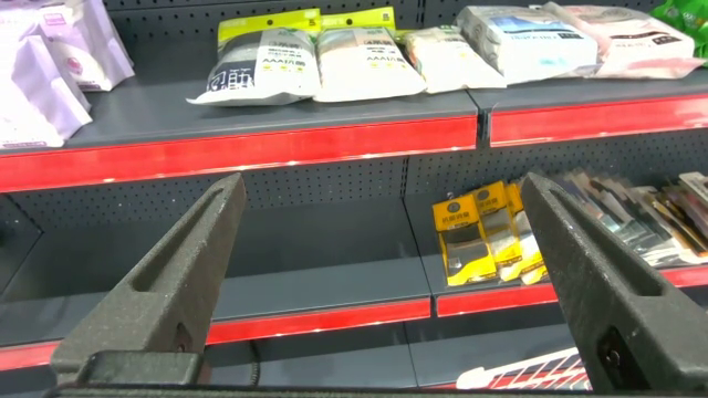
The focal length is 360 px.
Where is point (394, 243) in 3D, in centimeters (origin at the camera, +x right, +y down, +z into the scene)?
(9.7, 9.7, 80.8)

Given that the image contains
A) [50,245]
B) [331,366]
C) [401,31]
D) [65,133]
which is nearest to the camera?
[65,133]

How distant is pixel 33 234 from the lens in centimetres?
85.1

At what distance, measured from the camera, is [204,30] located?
60.4cm

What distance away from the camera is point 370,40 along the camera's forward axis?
497mm

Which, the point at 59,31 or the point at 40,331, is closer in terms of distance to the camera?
the point at 59,31

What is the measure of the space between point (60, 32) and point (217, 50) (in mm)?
201

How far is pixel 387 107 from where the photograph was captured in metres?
0.423

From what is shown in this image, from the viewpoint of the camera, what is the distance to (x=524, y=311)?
1.078 metres

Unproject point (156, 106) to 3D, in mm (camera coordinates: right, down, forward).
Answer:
(-242, -117, 452)

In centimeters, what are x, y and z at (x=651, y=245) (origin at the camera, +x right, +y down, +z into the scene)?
(60.1, 9.1, 72.0)

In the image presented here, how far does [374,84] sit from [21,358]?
0.824 meters

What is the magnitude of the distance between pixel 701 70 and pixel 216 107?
2.033ft

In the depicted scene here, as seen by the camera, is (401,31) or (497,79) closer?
(497,79)

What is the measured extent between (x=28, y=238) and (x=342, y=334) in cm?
81.2

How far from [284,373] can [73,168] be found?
0.788m

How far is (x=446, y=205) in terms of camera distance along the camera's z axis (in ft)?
2.791

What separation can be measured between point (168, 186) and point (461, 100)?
2.199ft

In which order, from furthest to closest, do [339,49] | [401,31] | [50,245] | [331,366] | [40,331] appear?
[331,366] > [50,245] > [40,331] > [401,31] > [339,49]

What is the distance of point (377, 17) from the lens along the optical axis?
0.571 metres

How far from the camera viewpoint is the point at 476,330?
1051 millimetres

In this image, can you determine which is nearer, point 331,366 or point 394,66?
point 394,66

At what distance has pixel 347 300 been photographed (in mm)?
720
